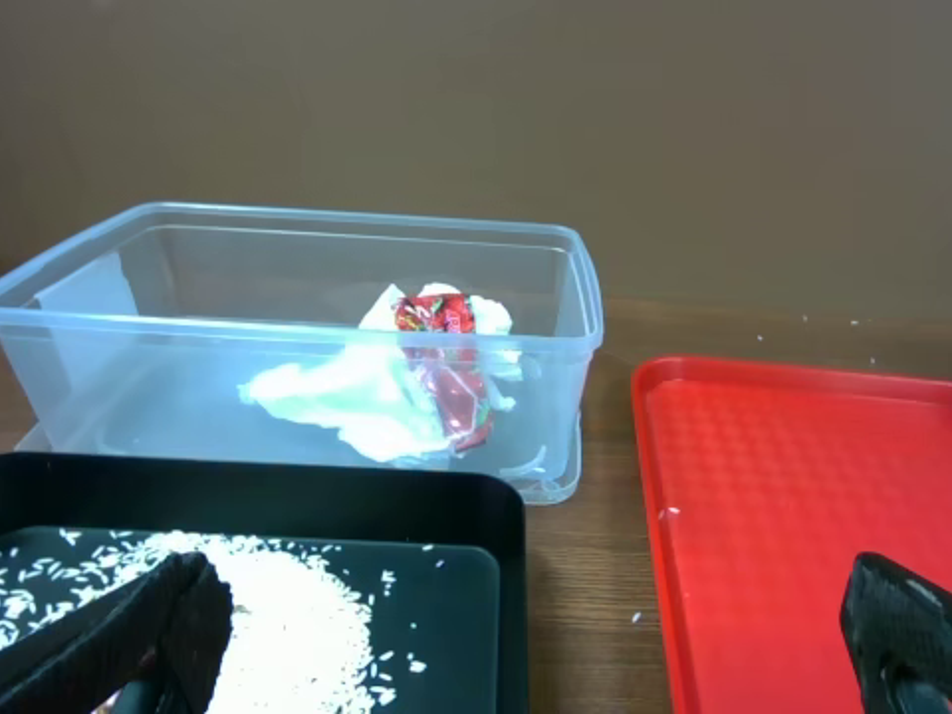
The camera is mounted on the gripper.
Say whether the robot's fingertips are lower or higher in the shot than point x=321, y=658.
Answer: higher
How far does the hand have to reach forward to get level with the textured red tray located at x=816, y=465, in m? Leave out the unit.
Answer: 0.269
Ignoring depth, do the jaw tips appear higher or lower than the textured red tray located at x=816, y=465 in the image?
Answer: lower
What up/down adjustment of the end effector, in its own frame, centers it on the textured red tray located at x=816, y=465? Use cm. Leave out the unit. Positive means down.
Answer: 16.9
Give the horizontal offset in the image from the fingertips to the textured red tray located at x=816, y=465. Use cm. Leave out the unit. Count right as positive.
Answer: 17.9
